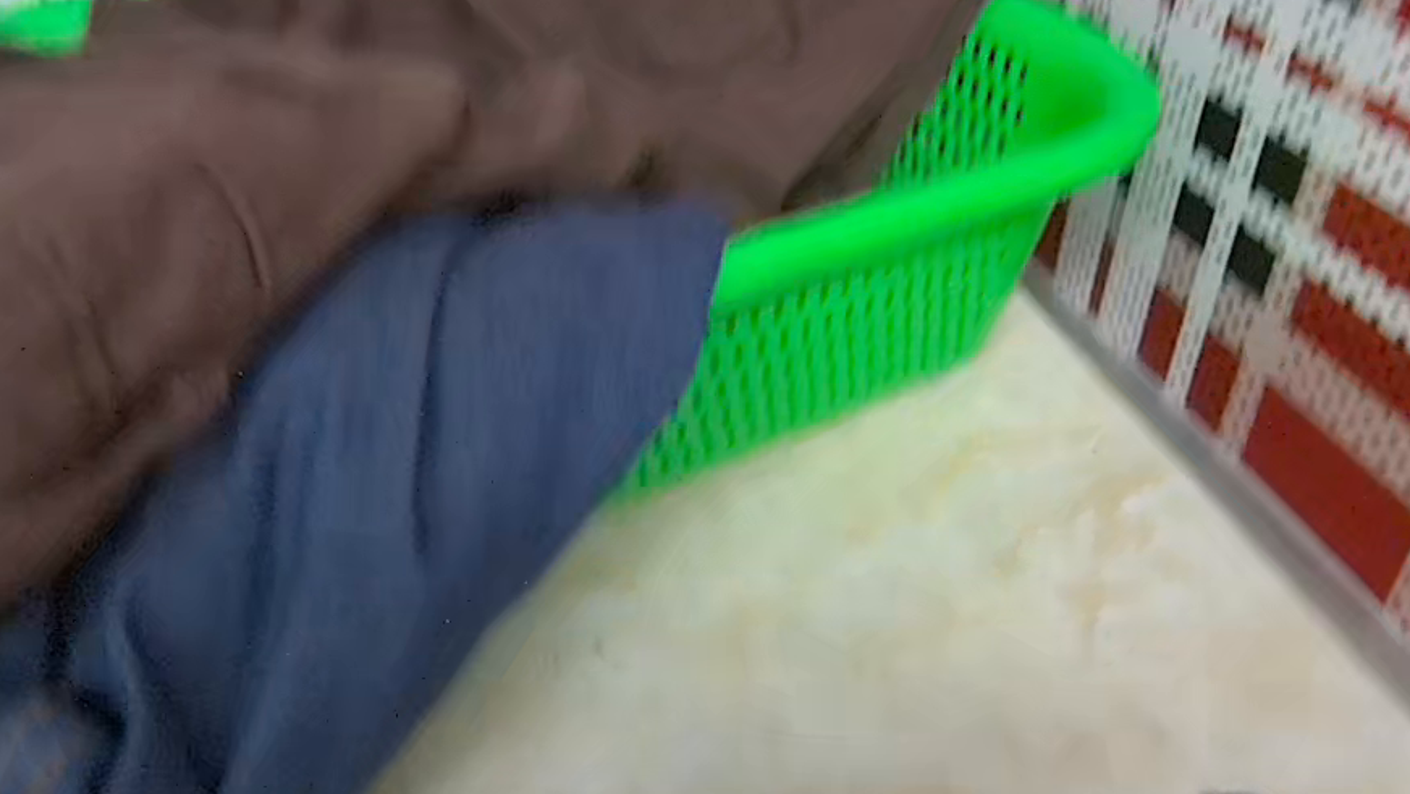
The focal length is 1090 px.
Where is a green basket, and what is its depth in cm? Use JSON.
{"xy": [859, 295], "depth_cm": 31.1}
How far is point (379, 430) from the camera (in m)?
0.207
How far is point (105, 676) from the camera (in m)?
0.175
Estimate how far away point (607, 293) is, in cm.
24.7
